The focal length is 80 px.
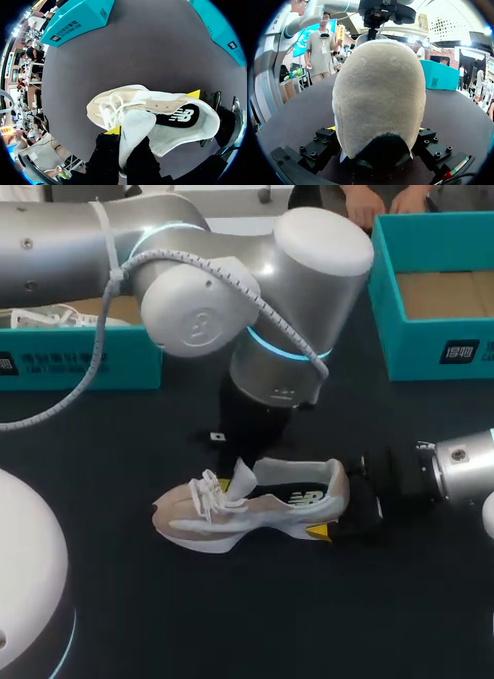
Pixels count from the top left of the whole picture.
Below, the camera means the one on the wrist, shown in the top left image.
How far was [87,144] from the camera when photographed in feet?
0.889

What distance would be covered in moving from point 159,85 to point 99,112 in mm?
152

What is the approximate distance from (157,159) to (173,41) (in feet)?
1.218

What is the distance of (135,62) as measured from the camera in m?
0.196

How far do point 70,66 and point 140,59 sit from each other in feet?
0.891

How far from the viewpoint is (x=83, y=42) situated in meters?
0.243

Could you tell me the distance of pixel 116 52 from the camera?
0.208m

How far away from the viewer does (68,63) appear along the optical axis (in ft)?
0.891

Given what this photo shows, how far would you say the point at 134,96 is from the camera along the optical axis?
5.79 inches

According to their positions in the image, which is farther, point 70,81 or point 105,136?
point 70,81

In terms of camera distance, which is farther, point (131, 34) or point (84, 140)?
point (84, 140)

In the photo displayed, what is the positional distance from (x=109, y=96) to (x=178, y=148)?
0.268 m

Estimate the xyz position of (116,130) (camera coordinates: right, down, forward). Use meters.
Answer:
(-0.008, 0.048, 0.101)

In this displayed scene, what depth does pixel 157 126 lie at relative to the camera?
157 mm

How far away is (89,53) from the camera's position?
23.5 centimetres

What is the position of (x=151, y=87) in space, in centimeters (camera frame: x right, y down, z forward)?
(6.9, -1.7, 19.0)

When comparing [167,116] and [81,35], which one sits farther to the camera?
[81,35]
